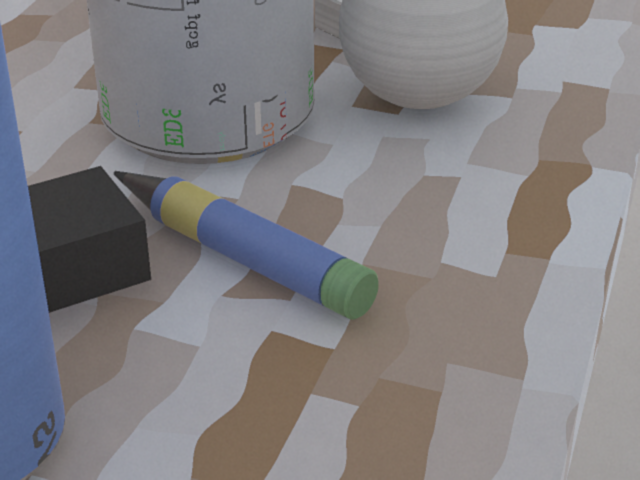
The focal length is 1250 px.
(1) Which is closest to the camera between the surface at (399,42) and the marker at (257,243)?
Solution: marker at (257,243)
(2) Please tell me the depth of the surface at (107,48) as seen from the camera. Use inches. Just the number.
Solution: 16.5
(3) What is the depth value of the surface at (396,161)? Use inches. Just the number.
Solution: 17.2
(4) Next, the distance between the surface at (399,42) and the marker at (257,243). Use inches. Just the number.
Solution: 4.0
